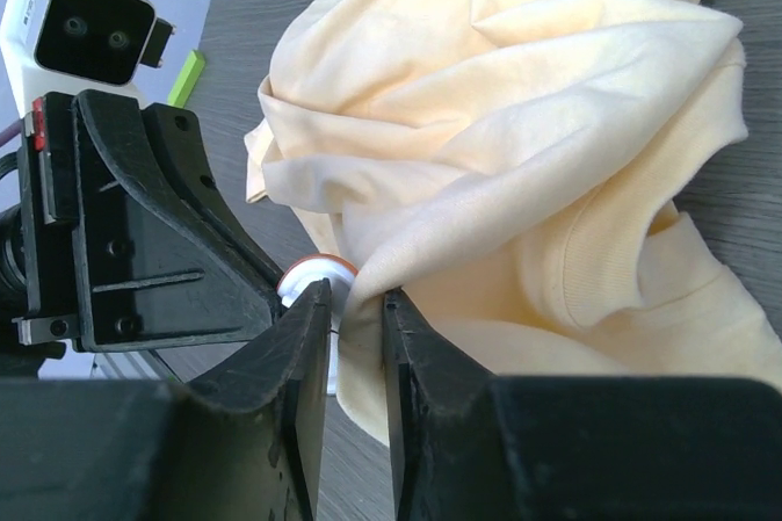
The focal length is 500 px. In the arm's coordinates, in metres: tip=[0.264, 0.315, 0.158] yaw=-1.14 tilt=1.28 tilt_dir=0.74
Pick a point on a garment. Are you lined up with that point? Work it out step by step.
Garment: pixel (566, 135)
Going straight down, the gripper lands at: (355, 301)
Gap right in the picture ≈ 0.049 m
Gap up in the picture ≈ 0.052 m
Picture right, in the arm's axes = (cos(yaw), sin(yaw)) = (cos(-1.14), sin(-1.14)) = (0.418, -0.909)
Picture up, in the arm's axes = (-sin(yaw), cos(yaw)) = (0.909, 0.418)
Move = gap right × picture right + gap up × picture up = 0.049 × (0.418, -0.909) + 0.052 × (0.909, 0.418) = (0.068, -0.023) m
Target = tip + move = (0.264, 0.315) + (0.068, -0.023) = (0.332, 0.292) m
Distance to move = √(0.068² + (-0.023)²) = 0.072 m
Lined up (within 0.02 m)? 0.072 ≥ 0.02, so no
